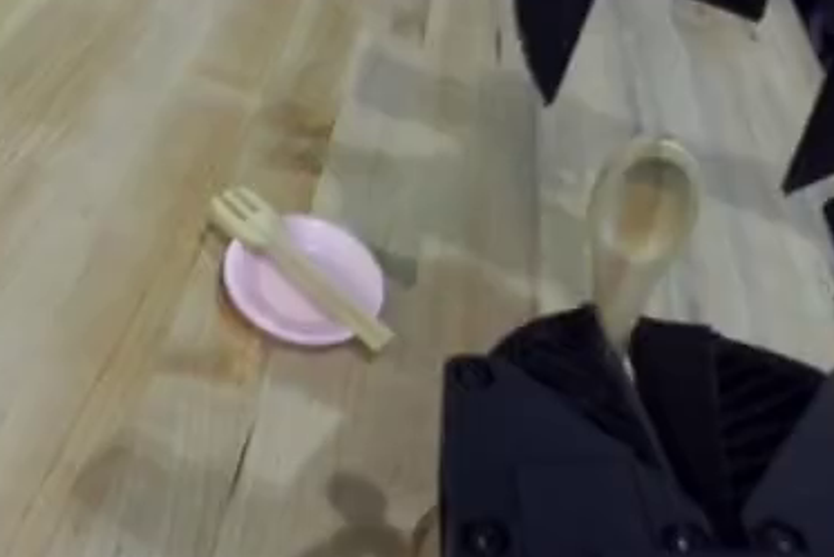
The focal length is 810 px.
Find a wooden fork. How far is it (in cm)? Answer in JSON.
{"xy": [247, 218], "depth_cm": 39.8}
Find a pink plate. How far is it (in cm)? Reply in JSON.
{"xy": [271, 305], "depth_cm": 38.9}
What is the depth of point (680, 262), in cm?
52.7
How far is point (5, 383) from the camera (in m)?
0.323
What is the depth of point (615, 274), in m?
0.201
